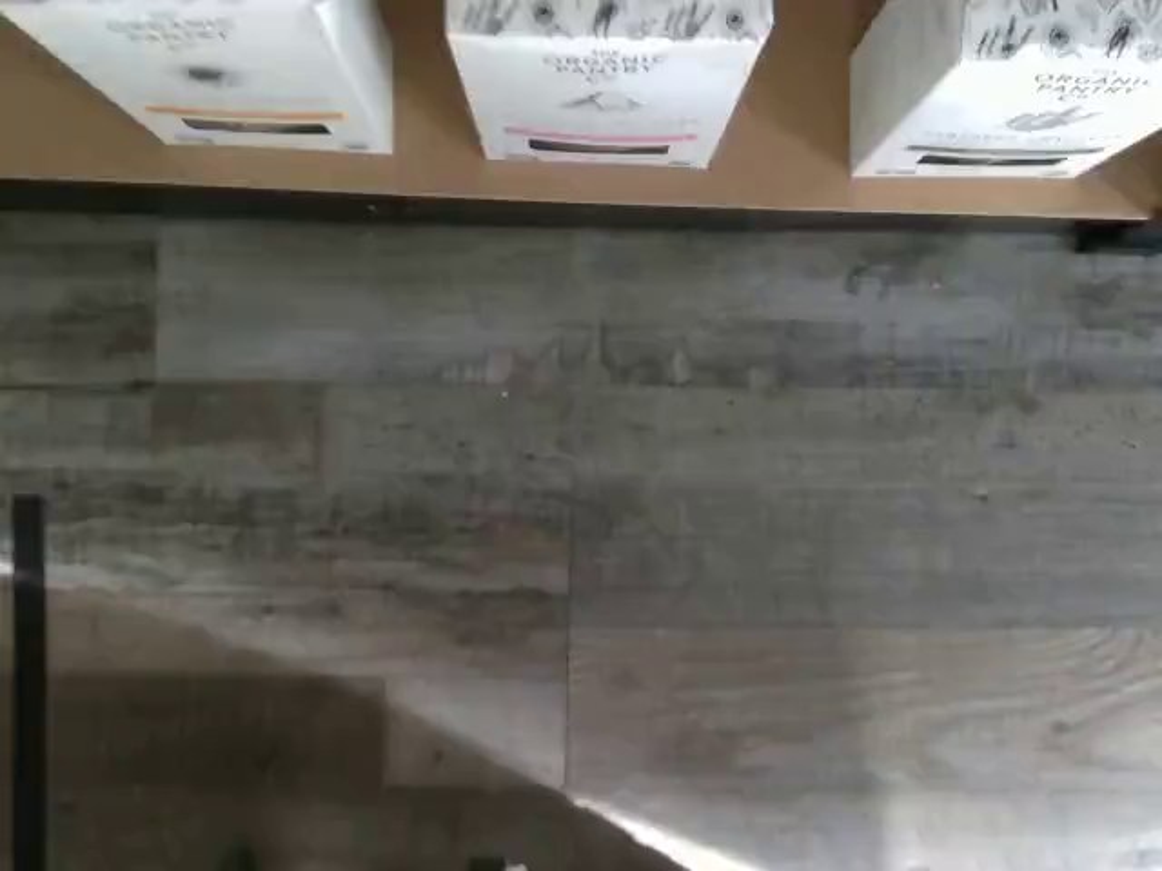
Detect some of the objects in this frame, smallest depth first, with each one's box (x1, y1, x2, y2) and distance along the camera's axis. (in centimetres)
- white cardboard box: [852, 0, 1162, 178], 44.3 cm
- white cardboard box: [447, 0, 773, 167], 45.2 cm
- white cardboard box: [0, 0, 392, 152], 47.3 cm
- black metal bar: [11, 495, 47, 871], 64.8 cm

